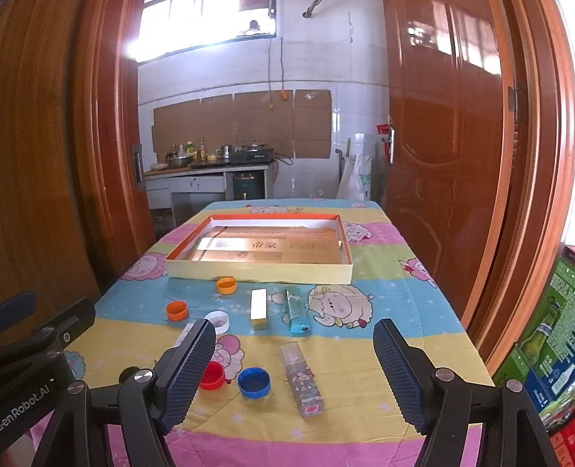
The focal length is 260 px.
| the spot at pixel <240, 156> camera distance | 190.0 centimetres |
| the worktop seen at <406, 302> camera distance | 32.3 centimetres |
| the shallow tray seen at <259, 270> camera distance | 37.8 centimetres |
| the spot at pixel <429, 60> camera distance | 66.2 centimetres |
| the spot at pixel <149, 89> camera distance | 215.8 centimetres |
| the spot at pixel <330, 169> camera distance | 233.0 centimetres |
